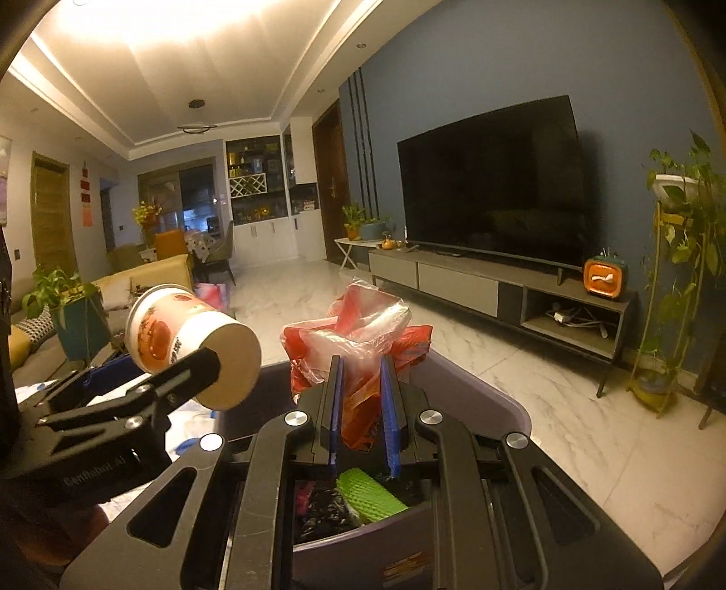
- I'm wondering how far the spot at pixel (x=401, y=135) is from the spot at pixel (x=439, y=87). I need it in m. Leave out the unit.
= 0.62
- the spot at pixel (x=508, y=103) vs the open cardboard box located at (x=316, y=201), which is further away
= Not visible.
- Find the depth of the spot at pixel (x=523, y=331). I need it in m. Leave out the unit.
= 1.14
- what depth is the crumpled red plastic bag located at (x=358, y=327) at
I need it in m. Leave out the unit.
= 0.15
